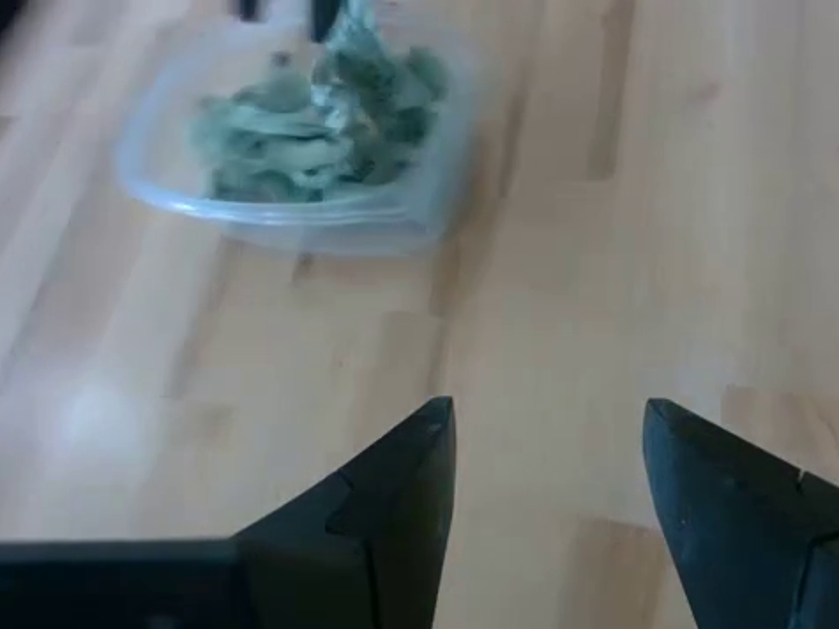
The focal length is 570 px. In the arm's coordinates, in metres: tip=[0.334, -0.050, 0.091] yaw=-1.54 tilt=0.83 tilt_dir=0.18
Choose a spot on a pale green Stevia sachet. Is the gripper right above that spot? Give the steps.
Pale green Stevia sachet: pixel (315, 135)
Spot straight below the gripper: (576, 498)
Gap right in the image ≈ -0.092 m
Gap up in the image ≈ 0.137 m
Image right, in the arm's axes = (cos(yaw), sin(yaw)) = (cos(-1.54), sin(-1.54)) = (0.031, -1.000)
Image up, in the arm's axes = (-sin(yaw), cos(yaw)) = (1.000, 0.031)
Move = gap right × image right + gap up × image up = -0.092 × (0.031, -1.000) + 0.137 × (1.000, 0.031) = (0.134, 0.096) m
Goal = tip + move = (0.334, -0.050) + (0.134, 0.096) = (0.468, 0.046) m
Length of the move = √(0.134² + 0.096²) = 0.165 m
Lined up (within 0.02 m)? 0.165 ≥ 0.02, so no
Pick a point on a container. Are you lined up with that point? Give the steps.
Container: pixel (209, 59)
Spot straight below the gripper: (576, 498)
Gap right in the image ≈ -0.185 m
Gap up in the image ≈ 0.239 m
Image right, in the arm's axes = (cos(yaw), sin(yaw)) = (cos(-1.54), sin(-1.54)) = (0.031, -1.000)
Image up, in the arm's axes = (-sin(yaw), cos(yaw)) = (1.000, 0.031)
Move = gap right × image right + gap up × image up = -0.185 × (0.031, -1.000) + 0.239 × (1.000, 0.031) = (0.233, 0.192) m
Goal = tip + move = (0.334, -0.050) + (0.233, 0.192) = (0.567, 0.142) m
Length of the move = √(0.233² + 0.192²) = 0.302 m
Lined up (within 0.02 m)? 0.302 ≥ 0.02, so no
